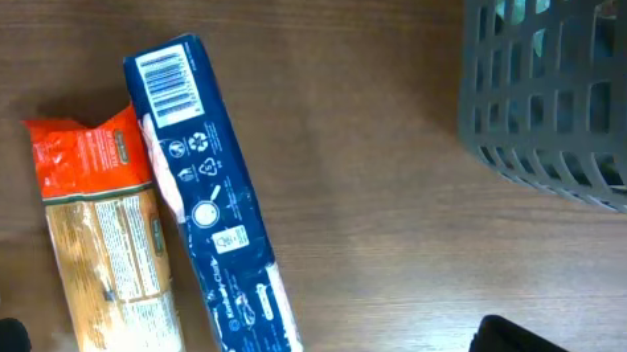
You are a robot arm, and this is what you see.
Operator: Is the blue box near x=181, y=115 to the gripper's left or to its right?
Robot: Left.
Operator: Looking down the gripper's axis, how far ahead of the tips is the blue box?
Robot: 192 mm.
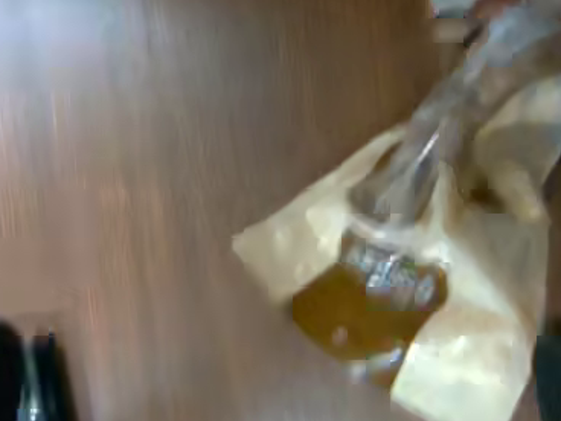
Operator: Is the crinkled pale packet to the gripper's left or to its right?
Robot: Right.
Operator: Looking down the gripper's axis, how far ahead of the tips is the crinkled pale packet?
Robot: 159 mm.
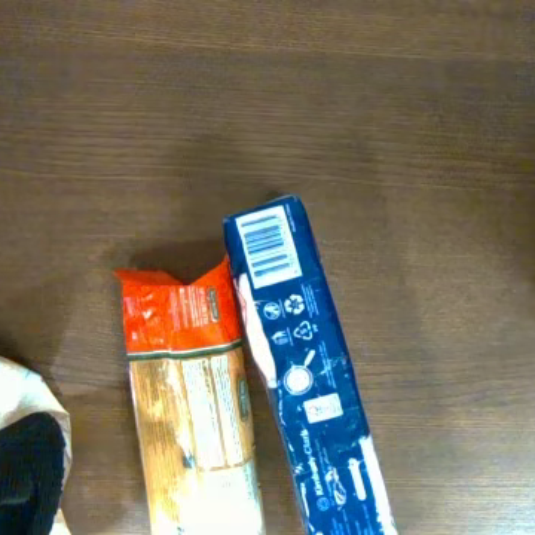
Operator: Is the blue box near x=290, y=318 to the gripper's left or to its right?
Robot: Left.
Operator: Looking down the gripper's axis, how far ahead of the tips is the blue box?
Robot: 182 mm.
